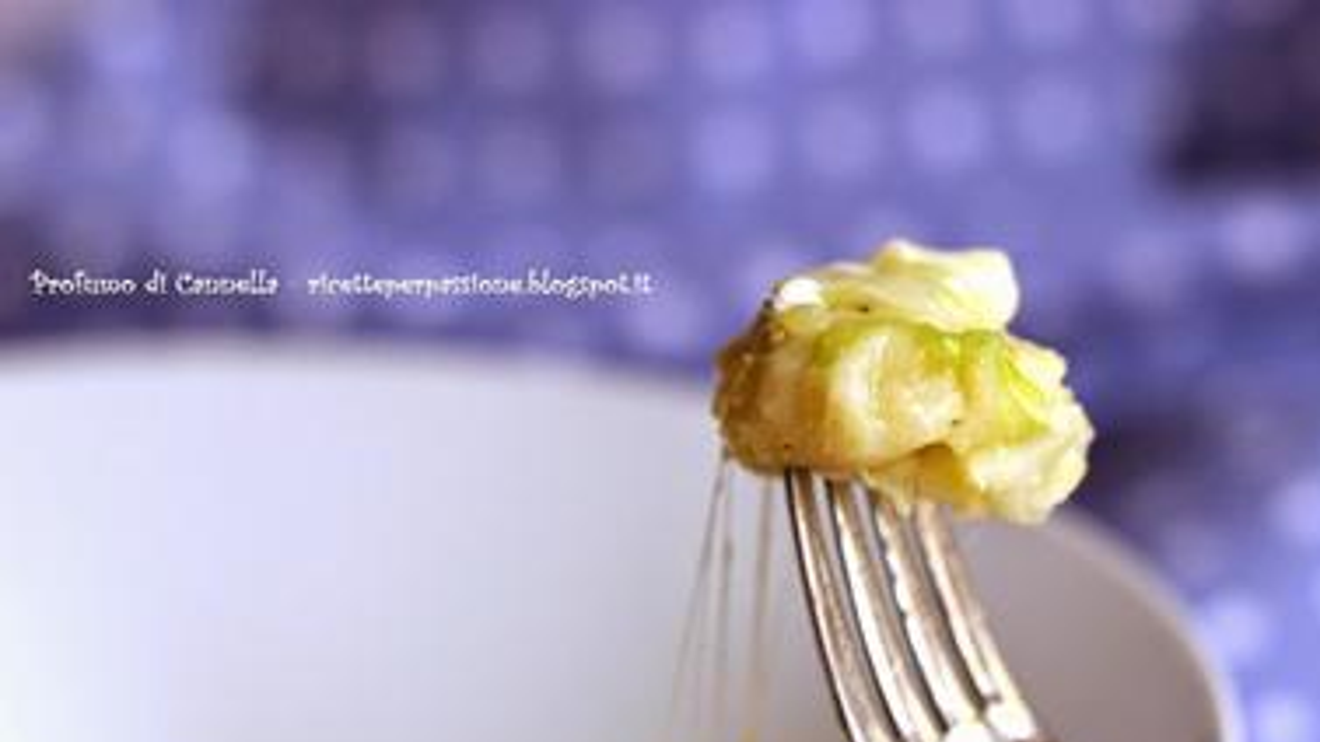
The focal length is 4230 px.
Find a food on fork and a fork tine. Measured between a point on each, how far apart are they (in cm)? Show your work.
Food on fork: pixel (905, 386), depth ≈ 51.2 cm
Fork tine: pixel (838, 628), depth ≈ 54.0 cm
Difference across the image ≈ 3.1 cm
Depth difference = 54.0 − 51.2 = 2.8 cm
Total distance = √(difference across the image² + depth difference²) = √(3.1² + 2.8²) = 4.2 cm
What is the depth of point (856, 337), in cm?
51.2
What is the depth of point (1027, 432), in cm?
51.9
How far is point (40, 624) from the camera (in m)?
0.692
